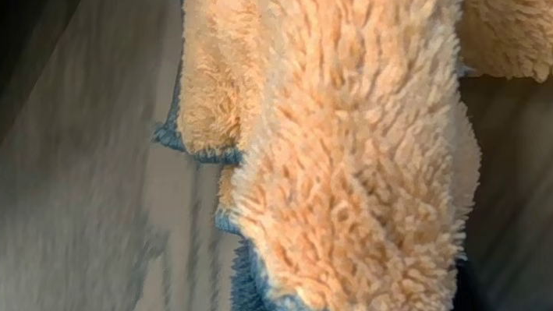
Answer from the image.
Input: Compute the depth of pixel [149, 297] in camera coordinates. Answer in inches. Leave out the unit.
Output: 7.5
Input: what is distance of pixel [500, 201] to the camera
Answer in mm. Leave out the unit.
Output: 107
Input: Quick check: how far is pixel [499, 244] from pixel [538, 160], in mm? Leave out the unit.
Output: 21
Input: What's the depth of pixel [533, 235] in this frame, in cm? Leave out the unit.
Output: 10.4
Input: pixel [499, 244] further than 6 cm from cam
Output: yes
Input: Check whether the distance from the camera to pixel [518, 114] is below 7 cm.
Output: no
